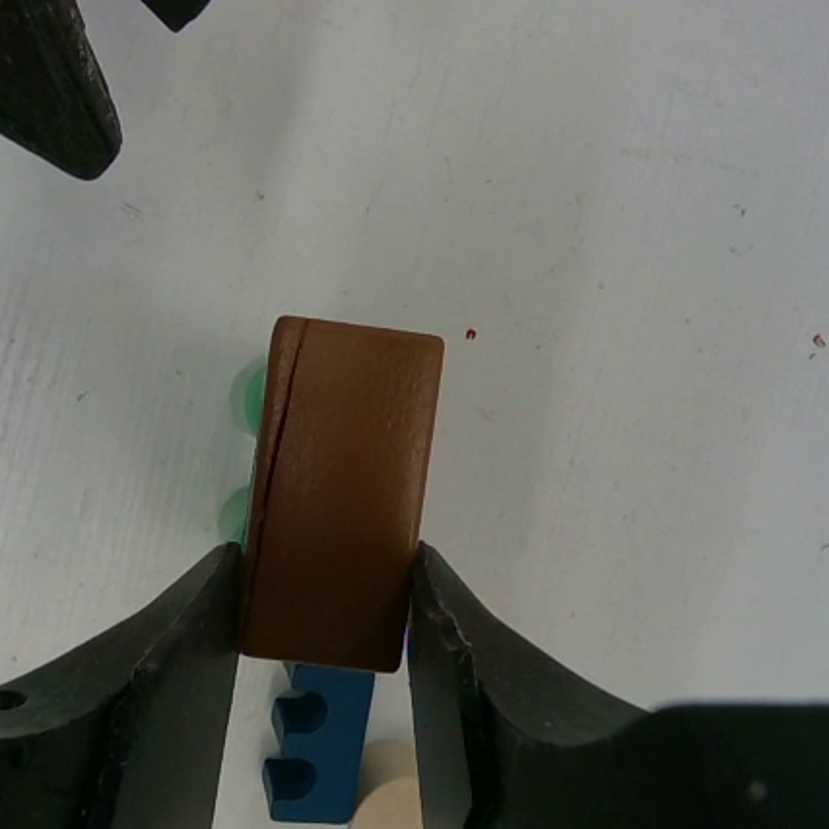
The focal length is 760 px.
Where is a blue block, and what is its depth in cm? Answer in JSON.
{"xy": [319, 748], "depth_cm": 26.8}
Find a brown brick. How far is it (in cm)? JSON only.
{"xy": [342, 497], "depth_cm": 13.0}
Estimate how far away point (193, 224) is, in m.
0.267
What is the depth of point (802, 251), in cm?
32.3
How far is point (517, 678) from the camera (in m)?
0.083
